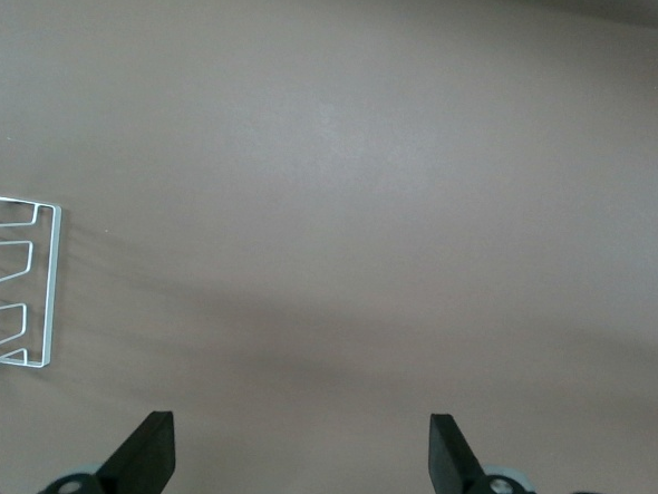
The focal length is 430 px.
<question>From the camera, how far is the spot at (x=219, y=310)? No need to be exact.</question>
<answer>Approximately 58 centimeters.</answer>
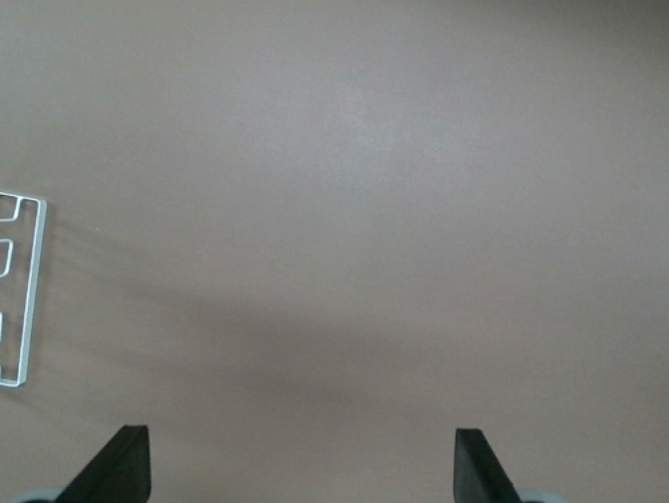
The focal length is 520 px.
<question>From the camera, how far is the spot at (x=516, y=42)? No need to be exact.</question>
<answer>Approximately 56 centimeters.</answer>
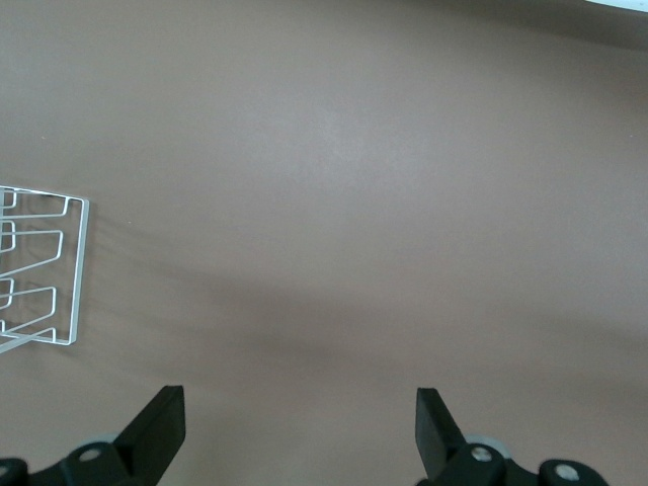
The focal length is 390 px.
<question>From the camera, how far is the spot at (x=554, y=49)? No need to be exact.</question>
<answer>Approximately 54 centimeters.</answer>
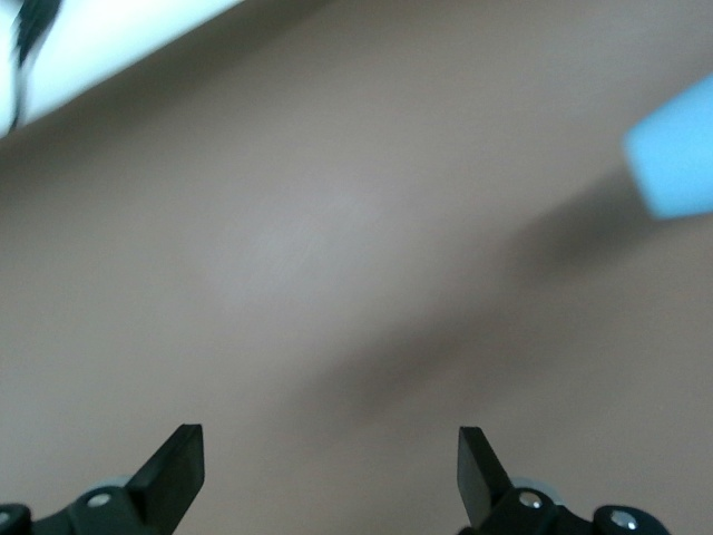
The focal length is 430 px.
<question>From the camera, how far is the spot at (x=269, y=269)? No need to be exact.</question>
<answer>Approximately 46 centimeters.</answer>
